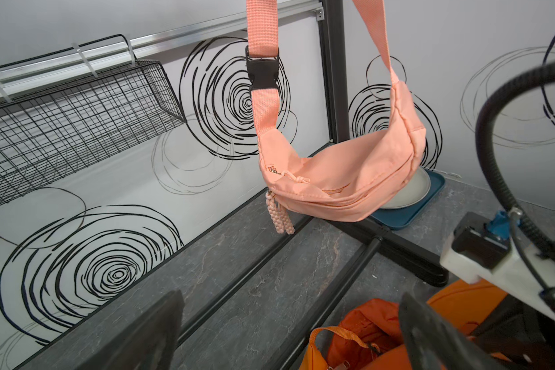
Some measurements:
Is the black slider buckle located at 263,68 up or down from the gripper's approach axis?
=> up
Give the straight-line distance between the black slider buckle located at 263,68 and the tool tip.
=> 28.6 cm
